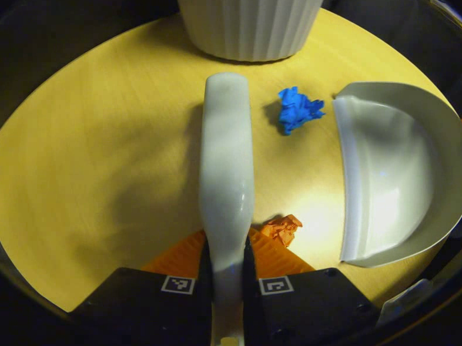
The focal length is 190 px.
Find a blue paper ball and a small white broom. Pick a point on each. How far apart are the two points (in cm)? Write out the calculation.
Blue paper ball: pixel (298, 110), depth ≈ 16.2 cm
Small white broom: pixel (226, 154), depth ≈ 12.5 cm
Offset across the image ≈ 8.0 cm
Depth offset = 16.2 − 12.5 = 3.7 cm
Distance = √(offset across the image² + depth offset²) = √(8.0² + 3.7²) = 8.8 cm
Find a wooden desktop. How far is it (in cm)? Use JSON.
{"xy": [84, 165], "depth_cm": 16.5}
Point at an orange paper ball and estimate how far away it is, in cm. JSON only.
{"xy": [283, 228], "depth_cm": 12.9}
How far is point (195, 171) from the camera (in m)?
0.161
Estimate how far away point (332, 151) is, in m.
0.160
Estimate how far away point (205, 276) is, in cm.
8.1
